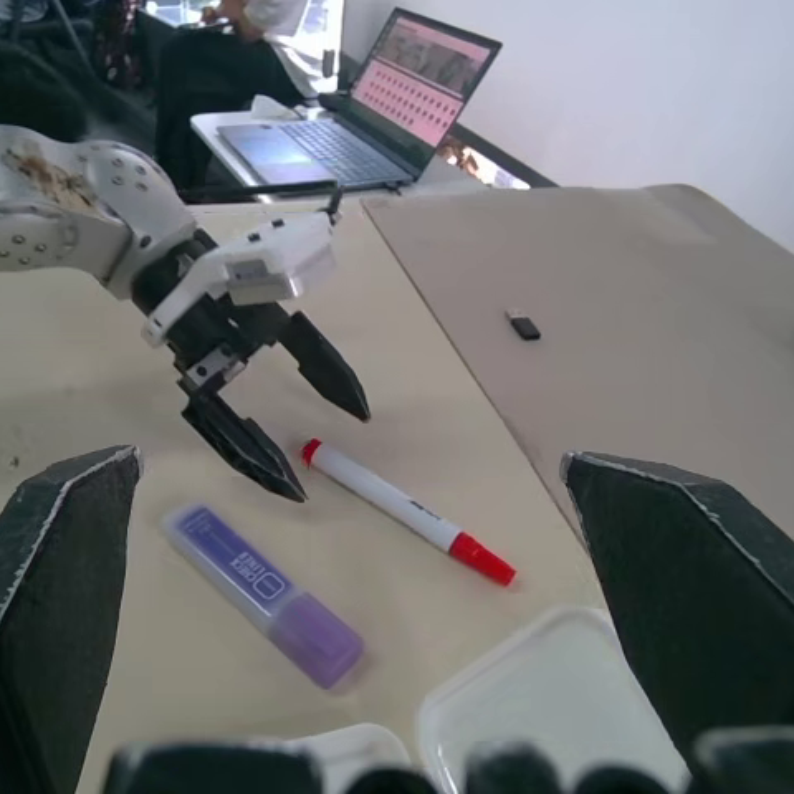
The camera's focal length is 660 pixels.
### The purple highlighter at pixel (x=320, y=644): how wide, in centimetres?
It measures about 2.4 centimetres.

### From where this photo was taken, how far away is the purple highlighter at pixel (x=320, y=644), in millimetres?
It's roughly 274 millimetres from the lens.

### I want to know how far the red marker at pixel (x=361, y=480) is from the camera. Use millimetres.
Maybe 351 millimetres.

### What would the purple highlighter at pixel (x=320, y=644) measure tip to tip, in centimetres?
About 10.9 centimetres, I think.

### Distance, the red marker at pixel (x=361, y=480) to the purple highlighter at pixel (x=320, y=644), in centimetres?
My estimate is 10.0 centimetres.

